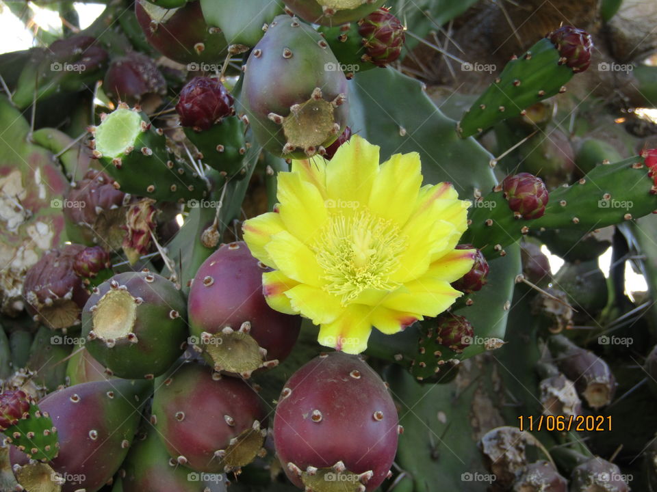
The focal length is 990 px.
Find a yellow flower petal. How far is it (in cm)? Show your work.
Location: (396, 188)
Opposite edges: (385, 219), (408, 154)
Span in pixels = √((408 − 385)² + (219 − 154)²) = 69 px
Actual span ≈ 2.2 cm
Depth = focal length × actual span ÷ span in pixels = 990 × 2.2 ÷ 69 = 31.6 cm
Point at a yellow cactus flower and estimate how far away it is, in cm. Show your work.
Location: (361, 244)
Opposite edges: (248, 244), (473, 250)
Span in pixels = √((473 − 248)² + (250 − 244)²) = 225 px
Actual span ≈ 7.0 cm
Depth = focal length × actual span ÷ span in pixels = 990 × 7.0 ÷ 225 = 30.8 cm
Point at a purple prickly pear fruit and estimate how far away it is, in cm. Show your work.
Location: (294, 90)
Opposite edges: (283, 15), (304, 157)
Span in pixels = √((304 − 283)² + (157 − 15)²) = 144 px
Actual span ≈ 4.3 cm
Depth = focal length × actual span ÷ span in pixels = 990 × 4.3 ÷ 144 = 29.6 cm
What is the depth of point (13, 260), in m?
0.454
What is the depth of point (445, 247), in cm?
29.2
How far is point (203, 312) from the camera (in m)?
0.304
